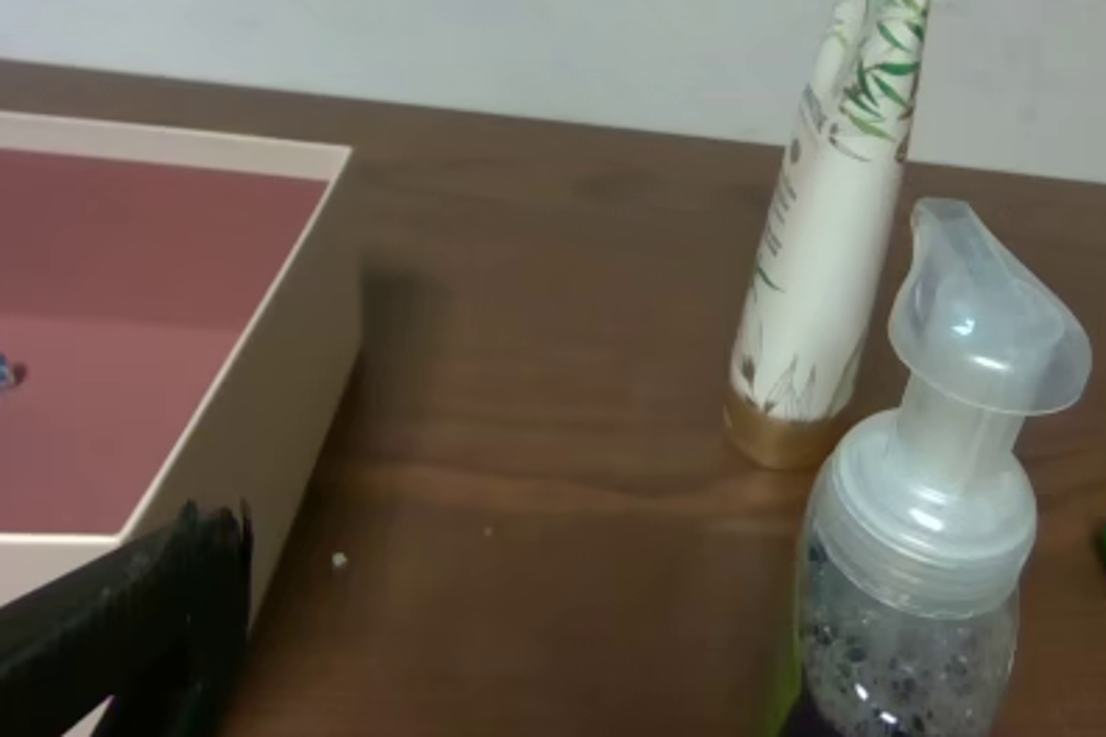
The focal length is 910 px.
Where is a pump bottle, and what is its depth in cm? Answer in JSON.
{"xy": [928, 512], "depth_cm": 16.6}
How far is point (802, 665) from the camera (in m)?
0.176
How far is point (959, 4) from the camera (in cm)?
58.3
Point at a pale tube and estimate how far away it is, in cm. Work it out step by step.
Position in the image: (836, 177)
Endpoints: (779, 165), (898, 195)
Span in pixels = √((898 − 779)² + (195 − 165)²) = 123 px
True span ≈ 4.2 cm
Distance from the camera = focal length × true span / span in pixels = 910 × 4.2 / 123 = 31.1 cm
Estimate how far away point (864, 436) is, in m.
0.180
